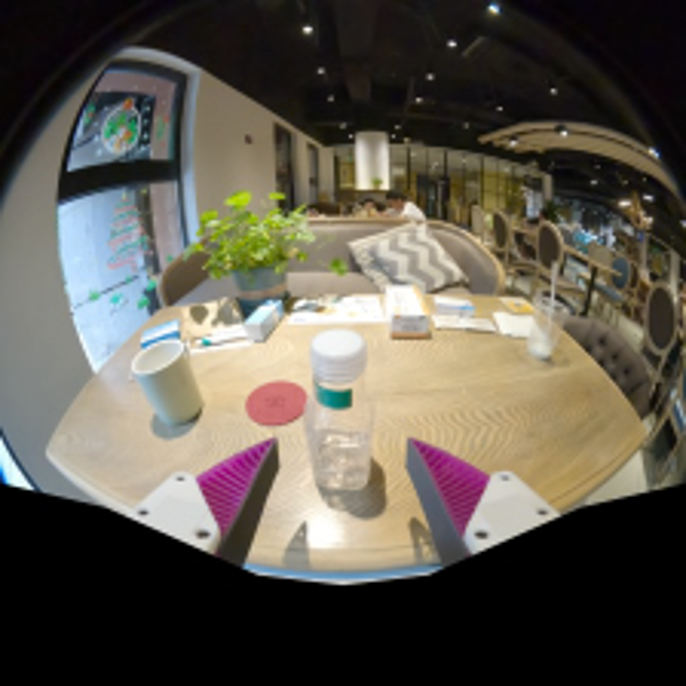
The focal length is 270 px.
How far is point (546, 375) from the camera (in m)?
0.38
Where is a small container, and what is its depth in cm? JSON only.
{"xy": [338, 414], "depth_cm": 19.9}
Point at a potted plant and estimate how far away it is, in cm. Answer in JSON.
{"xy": [243, 246], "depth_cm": 53.1}
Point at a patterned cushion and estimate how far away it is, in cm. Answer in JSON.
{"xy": [414, 255], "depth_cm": 127.9}
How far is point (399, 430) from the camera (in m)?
0.31
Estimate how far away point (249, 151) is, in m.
2.21
